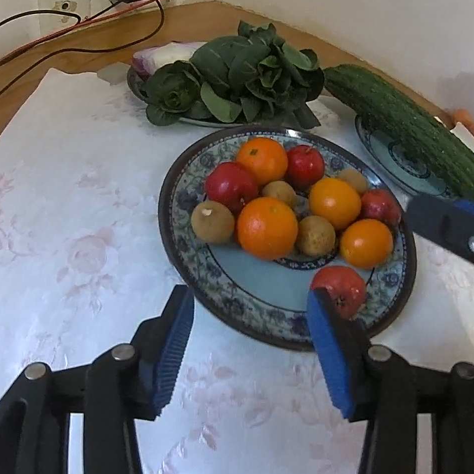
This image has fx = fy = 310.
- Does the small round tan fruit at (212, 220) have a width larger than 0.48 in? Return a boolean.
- true
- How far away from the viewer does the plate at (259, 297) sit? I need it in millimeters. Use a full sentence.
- In camera coordinates, the plate at (259, 297) has a depth of 165 mm.
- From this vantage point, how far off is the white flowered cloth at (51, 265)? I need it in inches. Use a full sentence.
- The white flowered cloth at (51, 265) is at a depth of 5.9 in.
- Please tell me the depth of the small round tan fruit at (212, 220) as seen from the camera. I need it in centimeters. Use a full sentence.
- From the viewpoint of this photo, the small round tan fruit at (212, 220) is 16.5 cm away.
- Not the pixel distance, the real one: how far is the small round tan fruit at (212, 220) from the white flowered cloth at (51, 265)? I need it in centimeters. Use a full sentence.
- distance from the small round tan fruit at (212, 220) to the white flowered cloth at (51, 265) is roughly 10.1 cm
